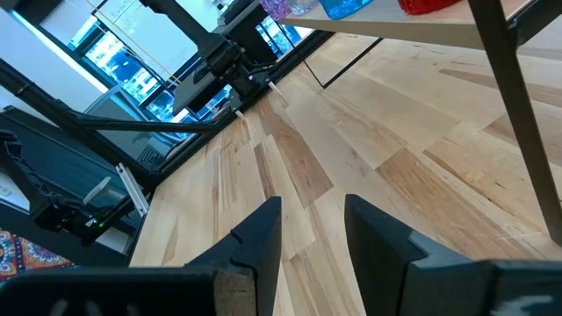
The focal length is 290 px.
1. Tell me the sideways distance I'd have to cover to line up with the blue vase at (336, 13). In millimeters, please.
right 27 millimeters
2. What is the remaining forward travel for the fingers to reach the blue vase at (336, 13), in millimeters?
142 millimeters
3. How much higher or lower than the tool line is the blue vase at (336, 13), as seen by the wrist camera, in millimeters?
up 83 millimeters
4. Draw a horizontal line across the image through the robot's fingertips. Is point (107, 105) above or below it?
above
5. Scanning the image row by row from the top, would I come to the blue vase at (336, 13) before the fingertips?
yes
